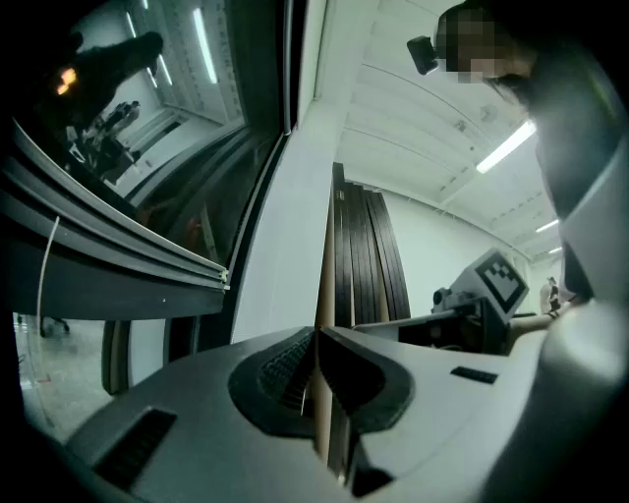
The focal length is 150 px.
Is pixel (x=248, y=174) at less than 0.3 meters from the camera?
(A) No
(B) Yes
A
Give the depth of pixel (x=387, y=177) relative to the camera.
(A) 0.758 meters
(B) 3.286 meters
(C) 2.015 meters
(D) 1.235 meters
C
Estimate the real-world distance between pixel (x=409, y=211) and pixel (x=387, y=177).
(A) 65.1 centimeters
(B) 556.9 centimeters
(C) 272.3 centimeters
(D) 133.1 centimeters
A
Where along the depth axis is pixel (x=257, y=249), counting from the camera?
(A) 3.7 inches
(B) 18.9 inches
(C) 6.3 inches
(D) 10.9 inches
B
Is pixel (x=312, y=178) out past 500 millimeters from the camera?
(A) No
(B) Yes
B
